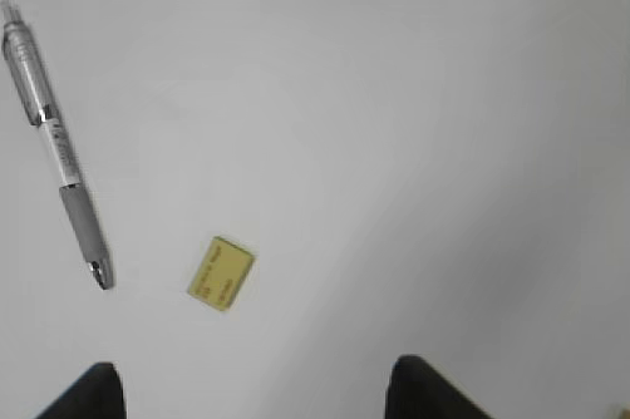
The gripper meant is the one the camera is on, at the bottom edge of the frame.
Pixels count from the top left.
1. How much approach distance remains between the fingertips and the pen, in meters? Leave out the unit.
0.222
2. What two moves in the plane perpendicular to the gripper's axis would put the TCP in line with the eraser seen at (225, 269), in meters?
0.012 to the left, 0.048 down
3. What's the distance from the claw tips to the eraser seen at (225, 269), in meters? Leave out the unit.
0.184
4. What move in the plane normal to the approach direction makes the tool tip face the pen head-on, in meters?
0.109 to the left, 0.048 up
